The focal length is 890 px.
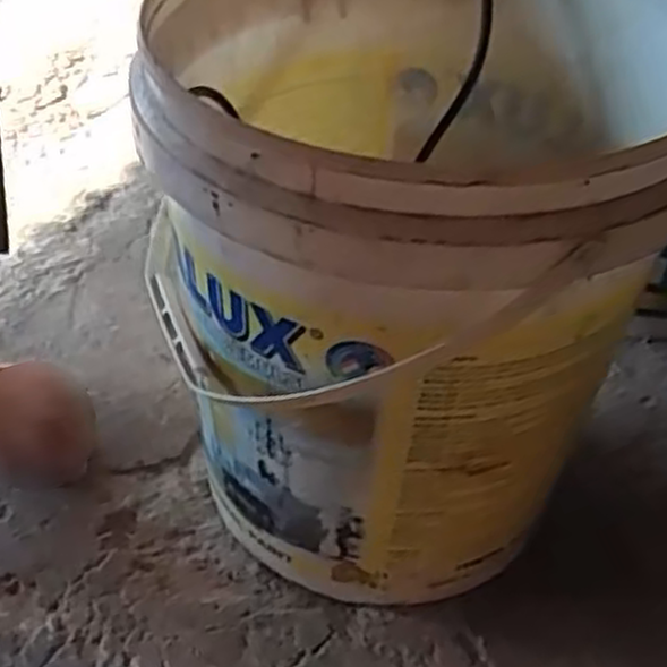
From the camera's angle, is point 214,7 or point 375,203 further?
point 214,7

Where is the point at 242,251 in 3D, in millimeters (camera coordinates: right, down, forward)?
(-46, -41, 445)

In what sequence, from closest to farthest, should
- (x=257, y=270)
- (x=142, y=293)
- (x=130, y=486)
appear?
(x=257, y=270) < (x=130, y=486) < (x=142, y=293)

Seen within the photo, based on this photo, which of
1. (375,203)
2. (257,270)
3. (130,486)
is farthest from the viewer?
(130,486)

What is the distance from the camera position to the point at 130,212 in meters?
0.944

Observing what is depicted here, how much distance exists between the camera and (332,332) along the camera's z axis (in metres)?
0.448

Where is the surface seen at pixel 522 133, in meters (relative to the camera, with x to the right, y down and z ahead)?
(0.132, -0.141, 0.651)

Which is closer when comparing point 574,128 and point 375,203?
point 375,203

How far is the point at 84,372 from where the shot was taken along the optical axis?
0.773 meters

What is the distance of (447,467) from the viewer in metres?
0.508

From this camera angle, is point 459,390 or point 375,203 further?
point 459,390

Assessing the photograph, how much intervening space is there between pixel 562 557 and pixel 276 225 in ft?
1.277

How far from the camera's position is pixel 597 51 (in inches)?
22.87

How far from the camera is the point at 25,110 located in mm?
1115

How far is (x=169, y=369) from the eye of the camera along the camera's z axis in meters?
0.769

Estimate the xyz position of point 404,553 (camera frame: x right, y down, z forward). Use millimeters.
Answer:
(45, 140, 569)

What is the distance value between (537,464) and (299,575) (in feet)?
0.624

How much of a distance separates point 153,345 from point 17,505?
0.621 ft

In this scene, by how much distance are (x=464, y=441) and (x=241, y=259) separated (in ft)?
0.517

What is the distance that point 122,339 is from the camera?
799 millimetres

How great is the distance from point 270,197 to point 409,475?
195 mm

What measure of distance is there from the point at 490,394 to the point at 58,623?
34.4 cm

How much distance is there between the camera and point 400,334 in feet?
1.428
